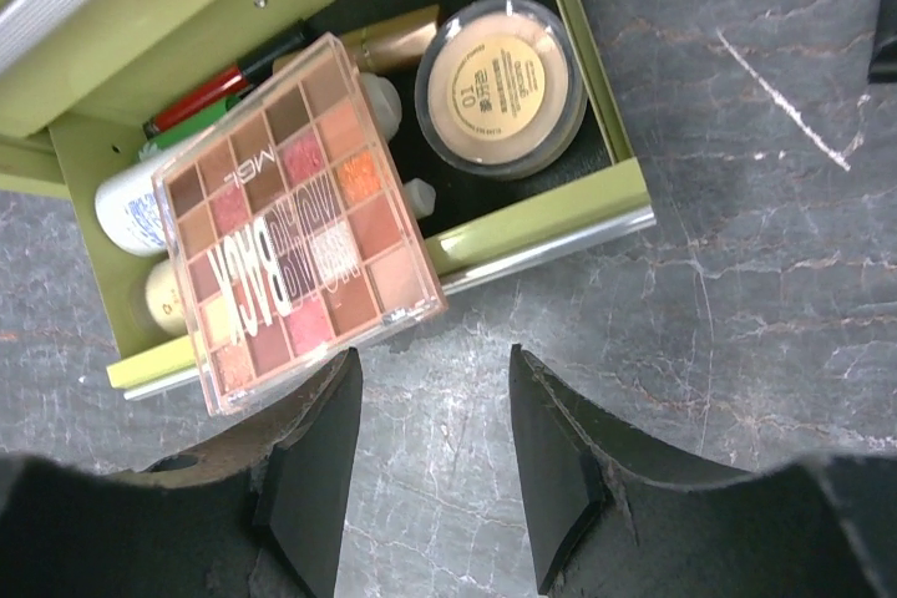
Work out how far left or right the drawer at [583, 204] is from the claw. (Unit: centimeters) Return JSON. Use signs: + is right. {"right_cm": 4.3}
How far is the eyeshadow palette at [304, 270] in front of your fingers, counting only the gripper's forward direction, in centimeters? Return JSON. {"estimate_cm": 4.5}
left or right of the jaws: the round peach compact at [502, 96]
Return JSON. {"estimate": "right"}
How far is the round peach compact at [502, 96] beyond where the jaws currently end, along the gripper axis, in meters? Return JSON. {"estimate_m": 0.097}
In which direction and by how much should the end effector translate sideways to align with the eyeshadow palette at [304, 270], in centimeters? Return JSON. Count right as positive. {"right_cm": -4.5}
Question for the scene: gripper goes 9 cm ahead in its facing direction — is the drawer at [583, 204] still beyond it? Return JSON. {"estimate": false}
